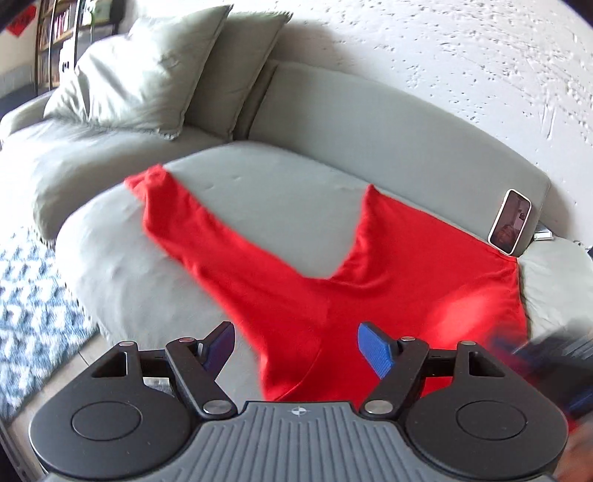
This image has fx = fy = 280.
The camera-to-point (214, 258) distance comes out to thirty-two centimetres.
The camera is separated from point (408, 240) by forty-eight centimetres.
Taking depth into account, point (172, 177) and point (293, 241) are twenty-six centimetres apart.
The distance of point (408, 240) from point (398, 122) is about thirty-five centimetres.
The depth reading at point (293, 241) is forty centimetres.
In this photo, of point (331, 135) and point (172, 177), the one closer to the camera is point (172, 177).
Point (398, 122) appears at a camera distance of sixty-one centimetres.
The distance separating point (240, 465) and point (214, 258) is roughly twenty-nine centimetres.
